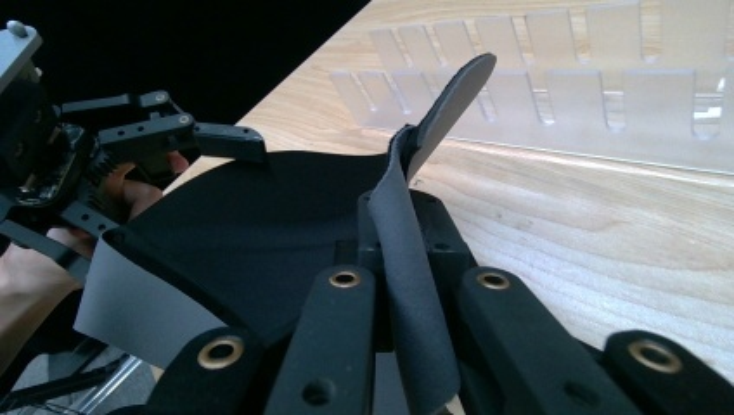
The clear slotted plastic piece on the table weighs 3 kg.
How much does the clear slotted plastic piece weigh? 3 kg
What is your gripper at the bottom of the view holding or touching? It is holding a piece of flexible black and grey sheet material that looks like fabric.
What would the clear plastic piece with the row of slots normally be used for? It looks like a rack or organizer, normally used to hold items upright or apart in its slots.
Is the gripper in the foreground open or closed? It looks closed on the flexible material between its jaws.
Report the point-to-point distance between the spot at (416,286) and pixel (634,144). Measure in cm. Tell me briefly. roughly 21.0 centimeters
